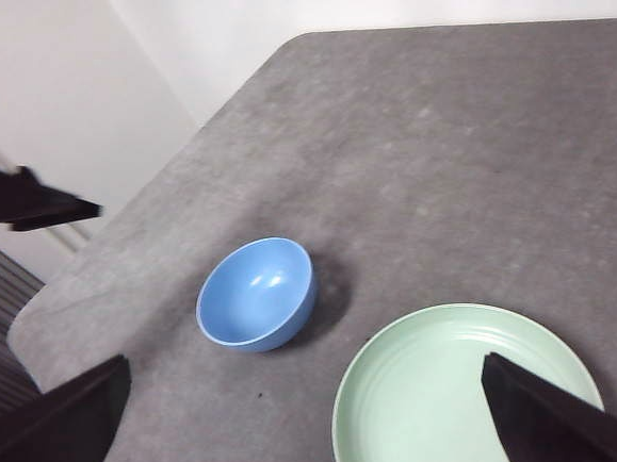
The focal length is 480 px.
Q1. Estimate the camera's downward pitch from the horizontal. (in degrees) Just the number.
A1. 41

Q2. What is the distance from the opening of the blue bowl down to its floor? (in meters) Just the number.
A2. 0.05

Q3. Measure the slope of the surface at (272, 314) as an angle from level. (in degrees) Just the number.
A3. 2

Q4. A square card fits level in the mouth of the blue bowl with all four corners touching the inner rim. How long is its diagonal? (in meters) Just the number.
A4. 0.13

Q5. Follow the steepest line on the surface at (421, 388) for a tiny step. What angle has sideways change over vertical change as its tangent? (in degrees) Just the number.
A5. 82

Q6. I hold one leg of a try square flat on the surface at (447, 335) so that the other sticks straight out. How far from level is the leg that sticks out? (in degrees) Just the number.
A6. 62

